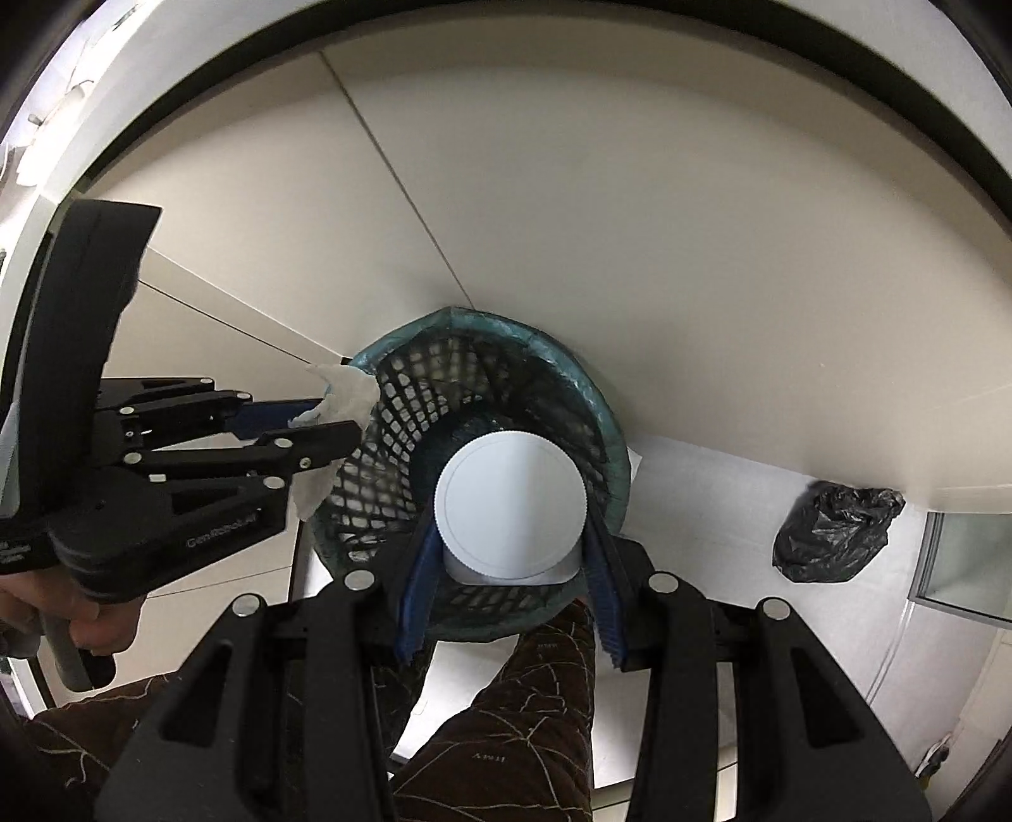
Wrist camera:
- Can the hand, opened 70 millimeters, get around the white-capped bottle at <510, 503>?
- Yes.
- What's the range from the camera to the white-capped bottle at <510, 503>?
- 94 millimeters.
